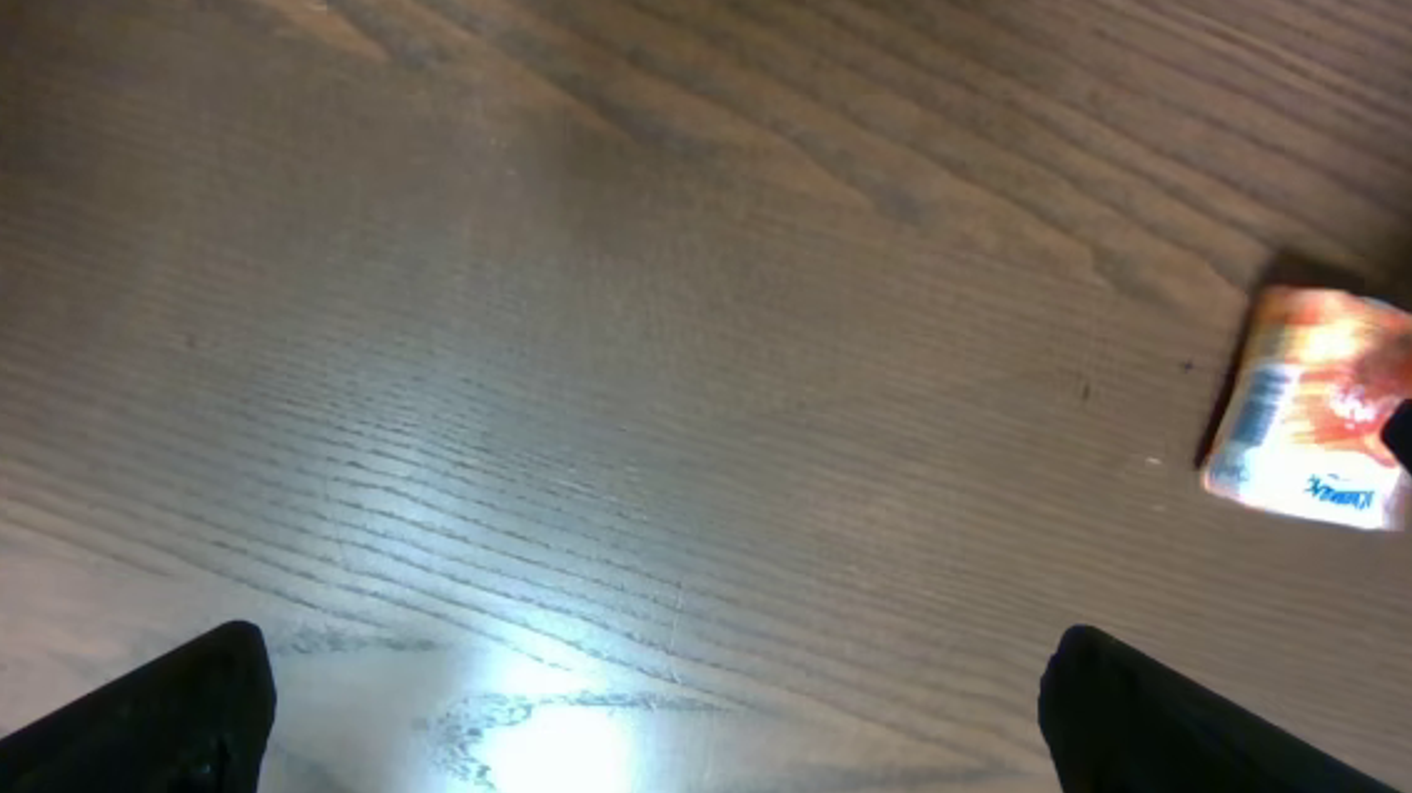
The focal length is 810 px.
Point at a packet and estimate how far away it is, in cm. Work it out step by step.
Pixel: (1340, 360)
Edge pixels: (1297, 514), (1356, 297)
Size in pixels = √((1356 − 1297)² + (514 − 297)²) = 225 px
Physical size ≈ 7.4 cm
Distance = focal length × physical size ÷ size in pixels = 810 × 7.4 ÷ 225 = 26.6 cm
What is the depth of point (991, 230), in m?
0.271
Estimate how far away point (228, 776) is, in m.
0.090
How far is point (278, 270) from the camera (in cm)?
25.6
